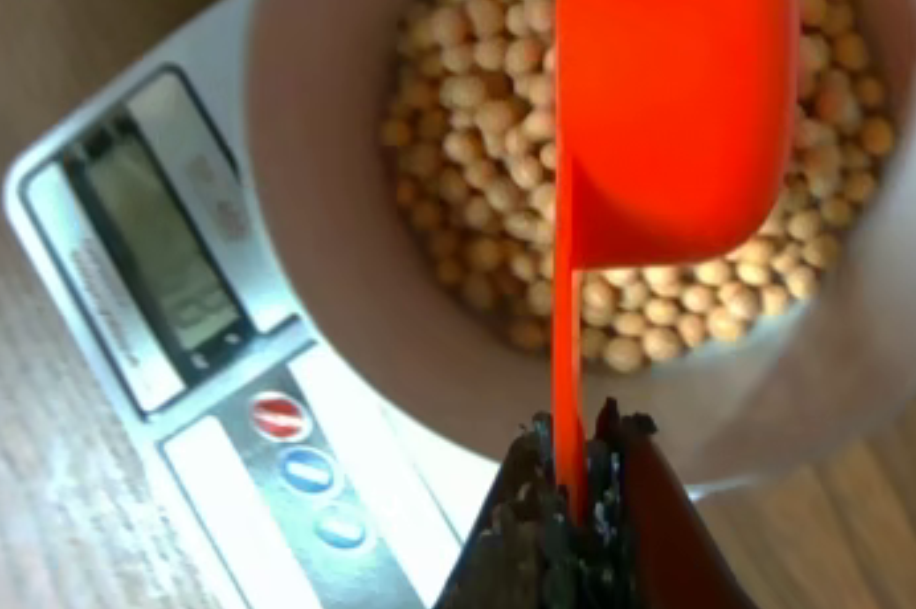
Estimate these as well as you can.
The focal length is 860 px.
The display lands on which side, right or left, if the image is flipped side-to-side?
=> right
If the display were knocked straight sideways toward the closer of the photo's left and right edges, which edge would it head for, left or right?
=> left
